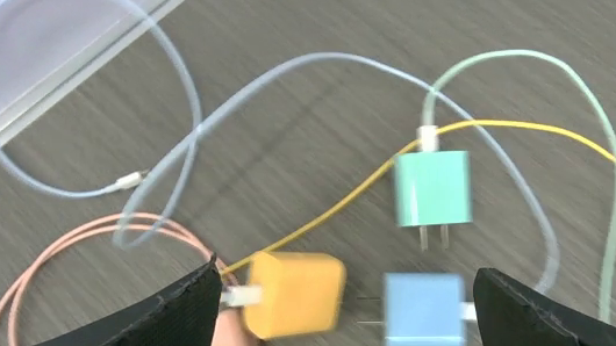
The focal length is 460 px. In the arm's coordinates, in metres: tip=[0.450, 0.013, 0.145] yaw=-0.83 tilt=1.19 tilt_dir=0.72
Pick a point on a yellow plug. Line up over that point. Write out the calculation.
Yellow plug: pixel (300, 286)
Spot straight below the gripper: (344, 321)
Gap right in the picture ≈ -0.023 m
Gap up in the picture ≈ 0.013 m
Picture right, in the arm's axes = (cos(yaw), sin(yaw)) = (cos(-0.83), sin(-0.83)) = (0.675, -0.738)
Picture up, in the arm's axes = (-sin(yaw), cos(yaw)) = (0.738, 0.675)
Move = gap right * picture right + gap up * picture up = -0.023 * (0.675, -0.738) + 0.013 * (0.738, 0.675) = (-0.006, 0.026) m
New position = tip + move = (0.450, 0.013) + (-0.006, 0.026) = (0.444, 0.039) m
Length of the move = sqrt((-0.006)^2 + 0.026^2) = 0.027 m
Lined up before the move (within 0.02 m)? 0.027 >= 0.02, so no
